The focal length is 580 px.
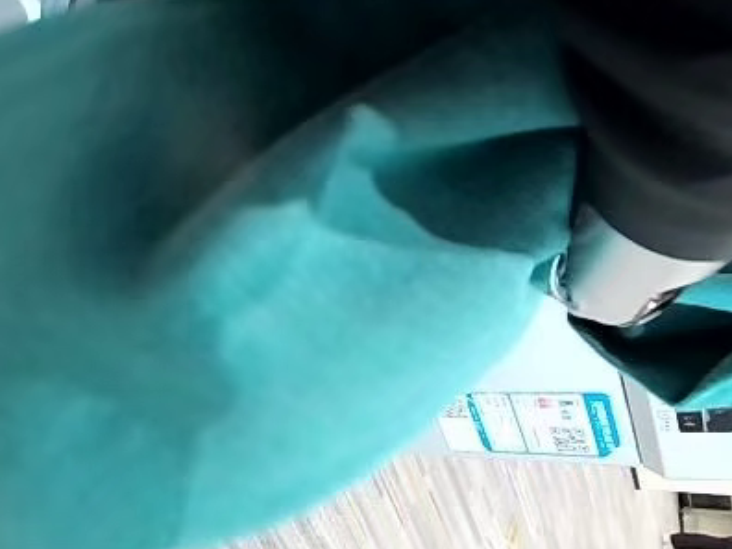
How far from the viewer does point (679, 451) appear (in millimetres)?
376

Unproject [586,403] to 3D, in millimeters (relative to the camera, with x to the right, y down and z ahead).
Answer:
(151, 88, 385)

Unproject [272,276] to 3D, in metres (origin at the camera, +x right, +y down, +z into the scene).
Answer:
(-0.012, 0.000, 0.076)

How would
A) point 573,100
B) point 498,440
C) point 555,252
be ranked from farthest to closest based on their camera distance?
point 498,440 → point 555,252 → point 573,100

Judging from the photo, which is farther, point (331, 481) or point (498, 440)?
point (498, 440)

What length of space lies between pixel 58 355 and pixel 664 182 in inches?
3.08

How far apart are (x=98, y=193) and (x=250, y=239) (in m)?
0.038

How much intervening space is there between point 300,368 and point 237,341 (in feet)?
0.035

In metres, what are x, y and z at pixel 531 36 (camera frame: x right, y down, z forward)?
(0.020, -0.029, 0.068)

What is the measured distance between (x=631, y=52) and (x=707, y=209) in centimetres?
2.2

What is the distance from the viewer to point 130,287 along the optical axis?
0.077 metres

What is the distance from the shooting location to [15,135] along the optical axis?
96mm

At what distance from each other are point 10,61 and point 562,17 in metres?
0.085

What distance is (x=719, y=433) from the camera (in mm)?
355

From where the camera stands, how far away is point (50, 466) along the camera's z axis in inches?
3.97

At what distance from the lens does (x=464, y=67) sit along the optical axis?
7.3cm

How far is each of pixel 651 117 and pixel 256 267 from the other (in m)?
0.050

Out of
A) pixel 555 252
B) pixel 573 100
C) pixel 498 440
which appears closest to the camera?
pixel 573 100

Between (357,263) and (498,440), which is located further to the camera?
(498,440)

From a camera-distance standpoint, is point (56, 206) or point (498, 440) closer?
point (56, 206)

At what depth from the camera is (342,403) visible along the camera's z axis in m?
0.092

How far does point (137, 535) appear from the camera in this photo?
0.319 ft

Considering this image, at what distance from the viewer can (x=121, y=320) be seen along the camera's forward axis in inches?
3.05
